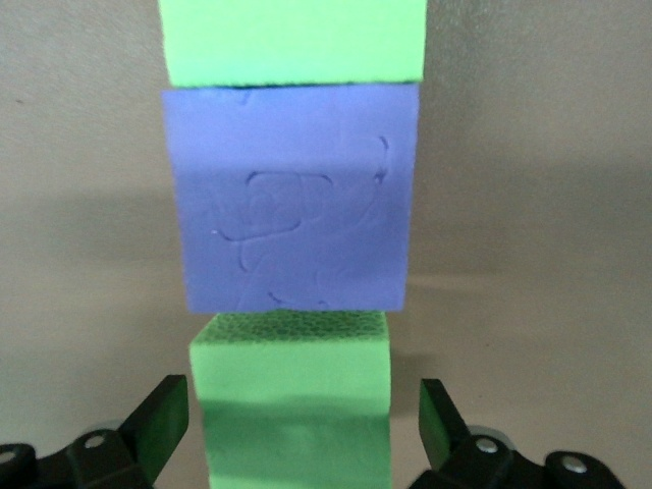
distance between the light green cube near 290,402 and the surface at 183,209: 6.5 centimeters
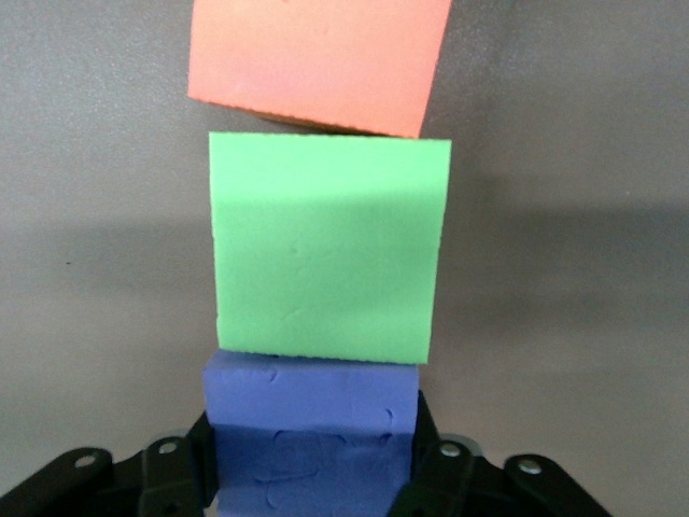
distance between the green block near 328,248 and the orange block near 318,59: 4.6 centimeters
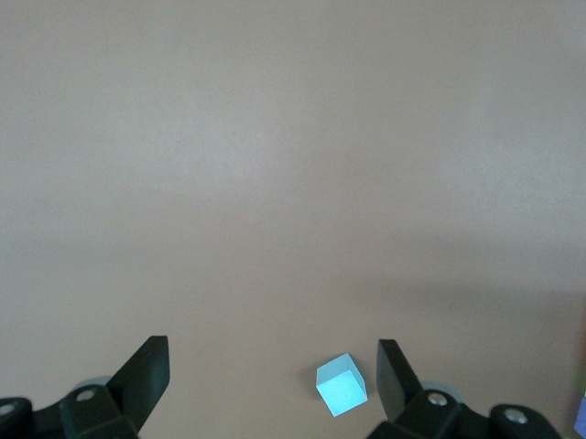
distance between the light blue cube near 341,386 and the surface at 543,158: 47.8 centimeters
